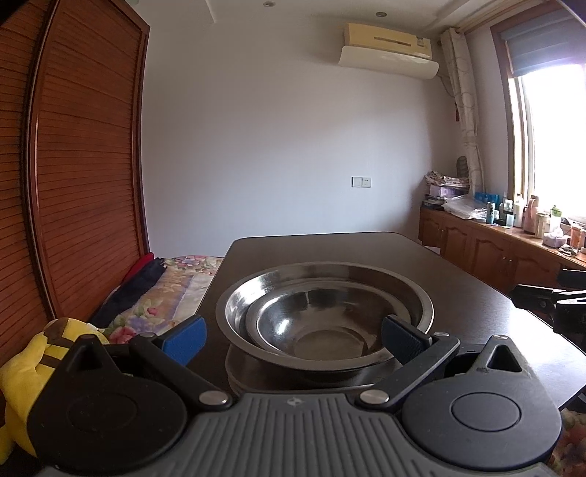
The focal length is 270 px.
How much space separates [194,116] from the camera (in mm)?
1793

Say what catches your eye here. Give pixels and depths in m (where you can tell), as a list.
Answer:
- dark wooden table (329, 246): 0.605 m
- yellow plush toy (29, 363)

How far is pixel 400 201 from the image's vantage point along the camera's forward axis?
6.838 feet

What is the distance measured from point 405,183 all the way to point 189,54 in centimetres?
204.9

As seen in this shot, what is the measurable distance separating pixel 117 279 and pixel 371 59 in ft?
7.05

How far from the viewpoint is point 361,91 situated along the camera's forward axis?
5.985ft

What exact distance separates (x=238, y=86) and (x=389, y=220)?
159.1cm

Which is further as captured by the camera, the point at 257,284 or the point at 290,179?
the point at 290,179

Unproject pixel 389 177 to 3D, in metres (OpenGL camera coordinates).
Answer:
(0.755, 0.623, -2.024)

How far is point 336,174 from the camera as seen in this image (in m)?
2.00

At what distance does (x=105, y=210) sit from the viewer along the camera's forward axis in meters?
0.85

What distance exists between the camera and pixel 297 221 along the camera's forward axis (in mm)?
2080

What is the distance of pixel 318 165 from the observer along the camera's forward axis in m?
1.98

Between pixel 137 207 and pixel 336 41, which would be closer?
pixel 137 207

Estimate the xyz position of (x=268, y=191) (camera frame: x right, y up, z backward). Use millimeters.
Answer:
(-193, 477, -2005)

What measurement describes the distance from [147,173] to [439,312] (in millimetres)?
2179

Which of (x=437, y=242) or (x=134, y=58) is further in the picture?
(x=437, y=242)

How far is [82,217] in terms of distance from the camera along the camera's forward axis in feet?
2.32
